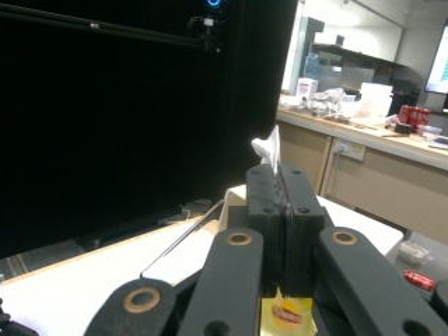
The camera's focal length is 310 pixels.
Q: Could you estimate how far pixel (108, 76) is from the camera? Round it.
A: 1.1 metres
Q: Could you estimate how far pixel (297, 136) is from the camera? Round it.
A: 1.7 metres
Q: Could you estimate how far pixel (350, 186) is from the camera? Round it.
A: 1.6 metres
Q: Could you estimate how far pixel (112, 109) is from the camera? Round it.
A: 1.1 metres
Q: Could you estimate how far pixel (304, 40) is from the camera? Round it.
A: 3.9 metres
